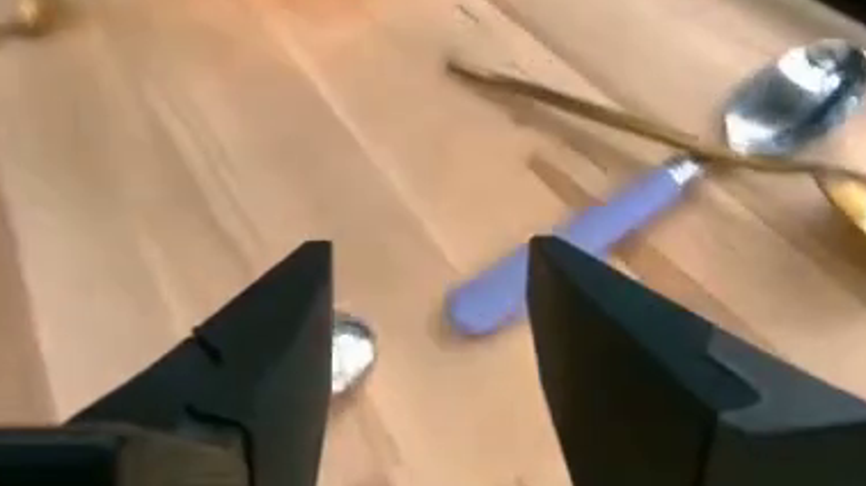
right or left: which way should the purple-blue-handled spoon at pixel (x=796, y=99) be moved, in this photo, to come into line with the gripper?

left

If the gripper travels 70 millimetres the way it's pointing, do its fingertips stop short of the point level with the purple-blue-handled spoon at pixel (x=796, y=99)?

yes

